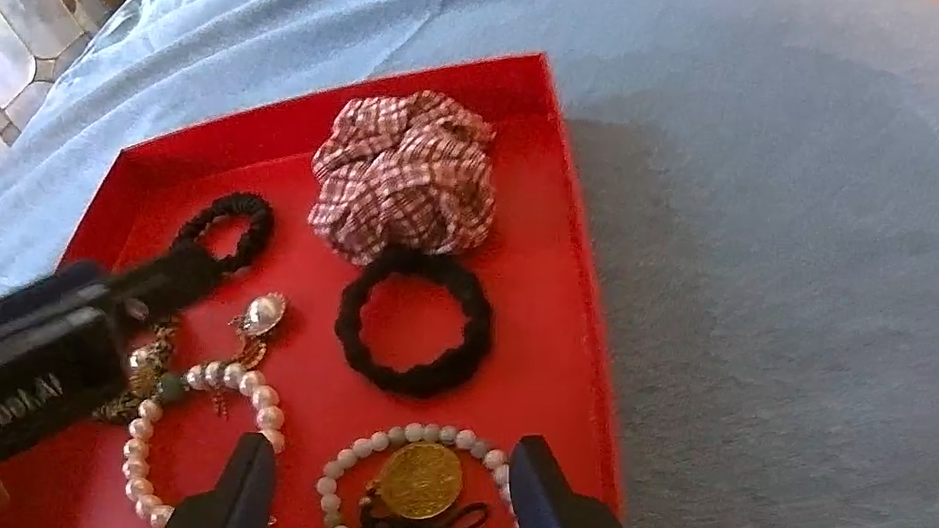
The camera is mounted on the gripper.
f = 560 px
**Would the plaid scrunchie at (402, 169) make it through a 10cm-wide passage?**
Yes

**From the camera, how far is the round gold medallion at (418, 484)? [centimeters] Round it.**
16cm

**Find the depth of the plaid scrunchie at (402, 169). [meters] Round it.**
0.19m

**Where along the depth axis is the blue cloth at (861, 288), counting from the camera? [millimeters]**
147mm

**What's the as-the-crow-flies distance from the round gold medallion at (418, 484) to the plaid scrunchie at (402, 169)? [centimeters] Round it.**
10cm

